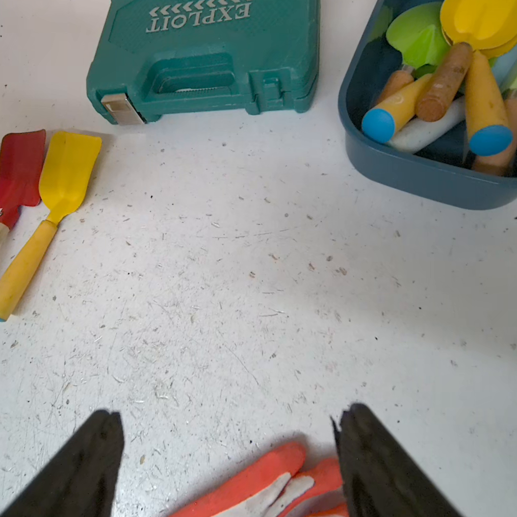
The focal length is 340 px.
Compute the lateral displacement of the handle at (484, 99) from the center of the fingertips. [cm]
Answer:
My estimate is 19.1 centimeters to the right.
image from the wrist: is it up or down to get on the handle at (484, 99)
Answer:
Move up in the image.
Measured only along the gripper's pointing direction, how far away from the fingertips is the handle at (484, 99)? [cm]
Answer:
Roughly 20.7 centimeters ahead of the tips.
